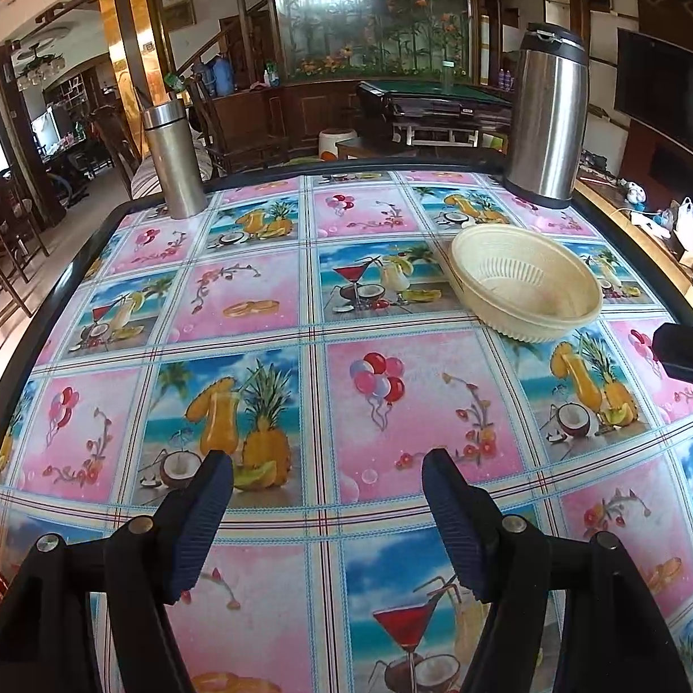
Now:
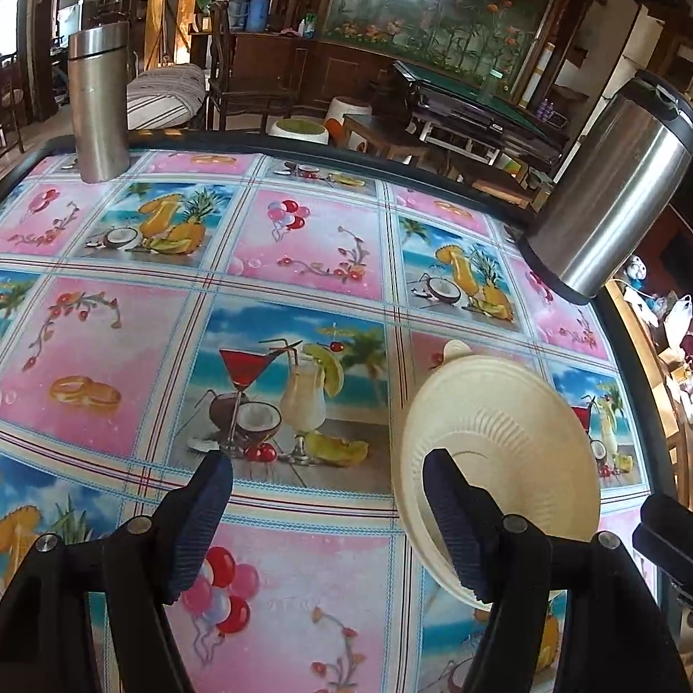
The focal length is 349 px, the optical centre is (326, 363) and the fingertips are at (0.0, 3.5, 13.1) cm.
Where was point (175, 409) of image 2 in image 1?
[318, 298]
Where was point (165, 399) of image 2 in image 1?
[309, 295]
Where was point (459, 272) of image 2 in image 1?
[463, 207]
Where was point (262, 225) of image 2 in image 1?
[327, 211]
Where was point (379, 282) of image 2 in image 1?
[414, 222]
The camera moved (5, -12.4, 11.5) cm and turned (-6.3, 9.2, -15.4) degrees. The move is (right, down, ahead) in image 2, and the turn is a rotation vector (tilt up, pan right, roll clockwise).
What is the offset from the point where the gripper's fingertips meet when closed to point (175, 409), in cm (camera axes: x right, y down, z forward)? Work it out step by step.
Match in image 1: (318, 298)
Lens distortion: small
With the camera's turn undone = (318, 298) rotated by (6.3, -9.2, 15.4) degrees = (285, 249)
Disparity in y = 249 − 409 = -160 px
Pixels from centre = 249 − 363 = -114 px
Depth = (focal length × move down − pixels from centre × move ahead) / disparity = (349 × (-12.4) − (-114) × 11.5) / (-160) = (-4327.6 − (-1311)) / (-160) = -3016.6 / (-160) = 18.9 cm
Right of the camera ≈ -8.8 cm
Down from the camera ≈ 2.7 cm
From the fingertips = (right, down, depth) − fingertips = (-8.8, 2.7, 18.9) − (0.0, 3.5, 13.1) = (-8.8, -0.8, 5.8) cm
Between the fingers? no
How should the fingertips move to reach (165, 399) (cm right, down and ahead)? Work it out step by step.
Match in image 1: (309, 295)
Lens distortion: small
With the camera's turn undone = (309, 295) rotated by (6.3, -9.2, 15.4) degrees = (276, 243)
Disparity in y = 243 − 399 = -156 px
Pixels from centre = 243 − 363 = -120 px
Depth = (focal length × move down − pixels from centre × move ahead) / disparity = (349 × (-12.4) − (-120) × 11.5) / (-156) = (-4327.6 − (-1380)) / (-156) = -2947.6 / (-156) = 18.9 cm
Right of the camera ≈ -9.4 cm
Down from the camera ≈ 2.1 cm
From the fingertips = (right, down, depth) − fingertips = (-9.4, 2.1, 18.9) − (0.0, 3.5, 13.1) = (-9.4, -1.4, 5.8) cm
Between the fingers? no
